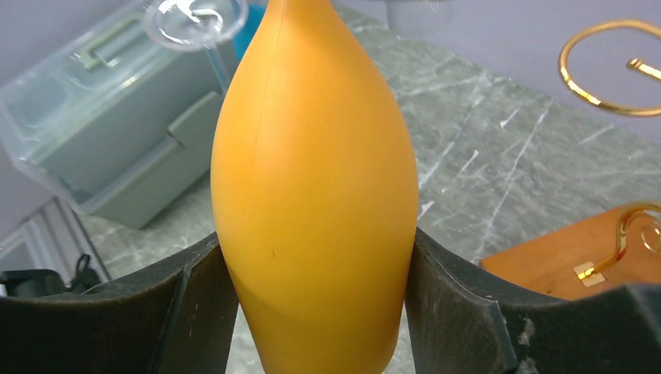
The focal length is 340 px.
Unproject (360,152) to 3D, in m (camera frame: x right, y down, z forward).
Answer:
(0.006, -0.008, 0.085)

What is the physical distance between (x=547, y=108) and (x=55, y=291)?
746 millimetres

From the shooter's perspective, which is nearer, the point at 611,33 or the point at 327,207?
the point at 327,207

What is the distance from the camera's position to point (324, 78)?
0.273 ft

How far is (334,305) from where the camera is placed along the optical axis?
93mm

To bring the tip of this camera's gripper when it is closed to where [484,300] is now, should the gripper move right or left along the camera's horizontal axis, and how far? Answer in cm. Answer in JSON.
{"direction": "right", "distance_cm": 3.4}

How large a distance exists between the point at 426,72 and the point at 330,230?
24.09 inches

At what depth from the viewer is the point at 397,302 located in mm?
110

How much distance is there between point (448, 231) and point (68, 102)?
538 millimetres

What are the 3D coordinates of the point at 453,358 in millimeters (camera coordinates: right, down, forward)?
(27, 40, 77)

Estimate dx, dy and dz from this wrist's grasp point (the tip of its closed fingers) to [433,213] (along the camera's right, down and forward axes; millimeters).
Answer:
(147, 23, 343)

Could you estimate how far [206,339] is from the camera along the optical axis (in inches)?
3.87

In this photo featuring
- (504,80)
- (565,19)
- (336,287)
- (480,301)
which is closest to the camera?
(480,301)

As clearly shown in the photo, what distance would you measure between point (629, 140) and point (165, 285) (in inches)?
24.87

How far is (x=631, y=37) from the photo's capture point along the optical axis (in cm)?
42.3

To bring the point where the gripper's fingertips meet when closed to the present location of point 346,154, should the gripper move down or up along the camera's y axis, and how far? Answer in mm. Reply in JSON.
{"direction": "up", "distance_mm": 26}

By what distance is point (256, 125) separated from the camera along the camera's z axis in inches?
3.20

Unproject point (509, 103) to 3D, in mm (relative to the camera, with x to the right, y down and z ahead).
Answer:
(289, -137, 562)

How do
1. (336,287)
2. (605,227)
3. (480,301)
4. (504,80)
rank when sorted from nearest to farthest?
(480,301) < (336,287) < (605,227) < (504,80)

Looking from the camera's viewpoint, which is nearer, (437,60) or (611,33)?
(611,33)

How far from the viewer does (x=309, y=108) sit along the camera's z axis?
81 millimetres

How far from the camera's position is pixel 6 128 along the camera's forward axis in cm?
43.3

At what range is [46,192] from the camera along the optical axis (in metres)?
0.64

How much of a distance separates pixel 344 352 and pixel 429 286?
33 mm

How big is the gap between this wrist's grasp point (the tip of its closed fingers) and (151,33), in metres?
0.19

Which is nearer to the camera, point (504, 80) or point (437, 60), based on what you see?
point (504, 80)

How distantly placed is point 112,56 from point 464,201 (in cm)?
53.9
